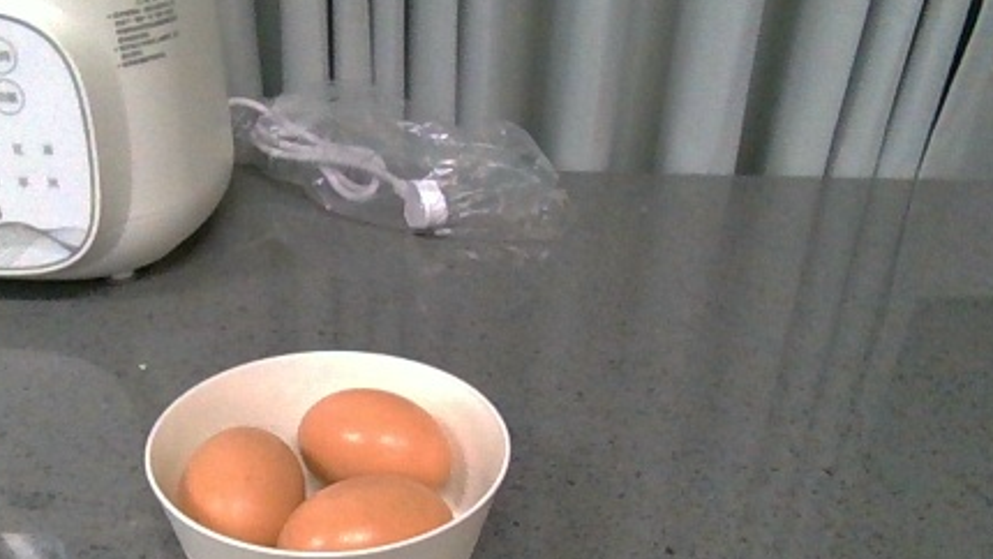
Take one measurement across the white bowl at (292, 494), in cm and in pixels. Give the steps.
Physical size ≈ 10.8 cm
Opposite edges: (155, 494), (493, 494)
Size in pixels = 493 − 155 = 338 px
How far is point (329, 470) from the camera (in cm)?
32.7
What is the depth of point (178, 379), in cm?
43.1
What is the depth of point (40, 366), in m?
0.442
